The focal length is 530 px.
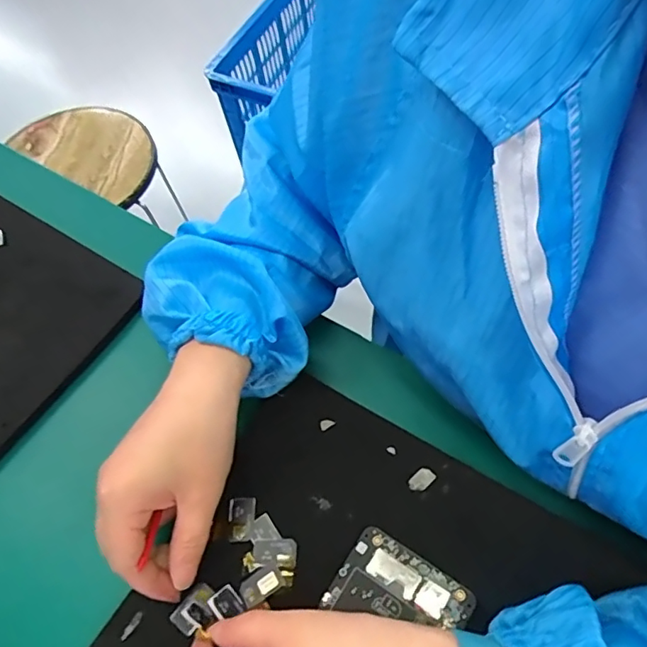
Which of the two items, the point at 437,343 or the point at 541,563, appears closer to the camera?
the point at 437,343

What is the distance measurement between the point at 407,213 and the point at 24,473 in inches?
11.85

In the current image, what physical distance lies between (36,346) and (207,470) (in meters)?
0.195

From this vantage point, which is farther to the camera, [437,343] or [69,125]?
[69,125]

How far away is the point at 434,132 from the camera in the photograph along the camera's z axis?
0.744 ft

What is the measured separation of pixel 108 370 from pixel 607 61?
0.350 metres

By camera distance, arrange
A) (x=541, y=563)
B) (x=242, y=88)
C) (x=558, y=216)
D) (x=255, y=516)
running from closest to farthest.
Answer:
(x=558, y=216) < (x=541, y=563) < (x=255, y=516) < (x=242, y=88)

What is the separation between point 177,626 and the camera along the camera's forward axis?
0.982ft

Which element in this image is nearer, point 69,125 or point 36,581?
point 36,581

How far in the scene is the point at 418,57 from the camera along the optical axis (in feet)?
0.697

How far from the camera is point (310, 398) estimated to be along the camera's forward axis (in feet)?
1.190

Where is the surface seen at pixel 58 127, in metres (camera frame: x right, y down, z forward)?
(-0.474, -0.350, 0.976)

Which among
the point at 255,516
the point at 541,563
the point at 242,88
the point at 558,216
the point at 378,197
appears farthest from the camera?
the point at 242,88

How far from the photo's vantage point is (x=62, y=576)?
350mm

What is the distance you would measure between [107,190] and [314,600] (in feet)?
2.655

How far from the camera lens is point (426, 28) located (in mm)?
210

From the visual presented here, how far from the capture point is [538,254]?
0.658 feet

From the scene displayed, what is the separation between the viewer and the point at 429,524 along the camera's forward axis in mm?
317

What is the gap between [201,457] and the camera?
0.290 meters

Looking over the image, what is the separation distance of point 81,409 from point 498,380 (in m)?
0.283

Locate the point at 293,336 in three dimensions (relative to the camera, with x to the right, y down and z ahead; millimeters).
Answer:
(-18, 8, 329)

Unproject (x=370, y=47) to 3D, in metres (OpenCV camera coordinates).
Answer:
(0.022, -0.130, 0.252)
